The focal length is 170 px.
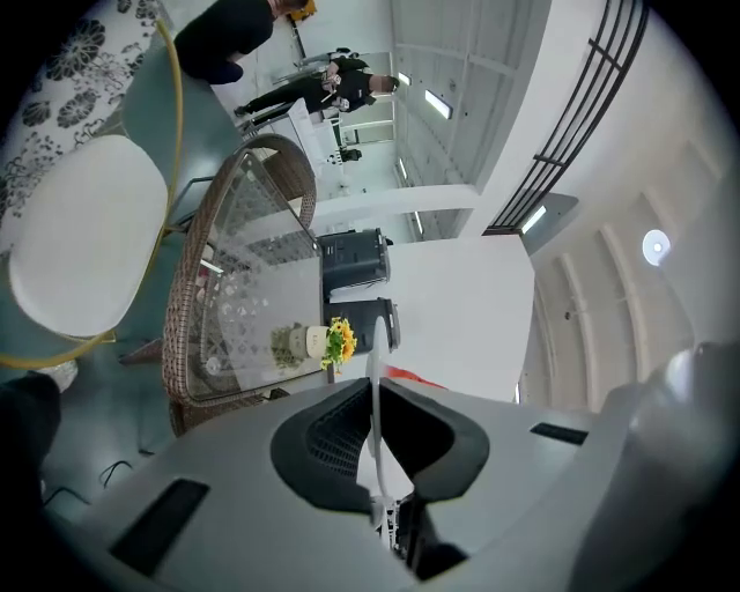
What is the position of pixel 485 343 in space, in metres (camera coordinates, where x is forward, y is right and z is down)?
(2.186, 1.617, 0.713)

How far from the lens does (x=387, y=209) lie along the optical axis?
1.970 meters

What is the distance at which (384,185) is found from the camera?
6060 mm

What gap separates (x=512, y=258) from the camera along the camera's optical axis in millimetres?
2473

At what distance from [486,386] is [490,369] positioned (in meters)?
0.255

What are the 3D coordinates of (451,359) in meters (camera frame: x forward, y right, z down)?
(2.185, 1.092, 0.889)

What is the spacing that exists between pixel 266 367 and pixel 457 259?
9.175ft

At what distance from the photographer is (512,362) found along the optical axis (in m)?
2.067

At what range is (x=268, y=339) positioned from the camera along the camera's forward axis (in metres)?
0.424

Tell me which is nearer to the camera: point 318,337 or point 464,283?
point 318,337

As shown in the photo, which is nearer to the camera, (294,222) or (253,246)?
(253,246)

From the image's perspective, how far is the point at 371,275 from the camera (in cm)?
198.1

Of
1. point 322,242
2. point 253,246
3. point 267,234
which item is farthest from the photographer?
point 322,242

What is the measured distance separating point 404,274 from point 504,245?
191.3 cm

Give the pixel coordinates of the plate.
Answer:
(374, 380)

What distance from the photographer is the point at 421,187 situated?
6.206ft

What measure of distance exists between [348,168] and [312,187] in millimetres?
6715

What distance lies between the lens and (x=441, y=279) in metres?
2.485
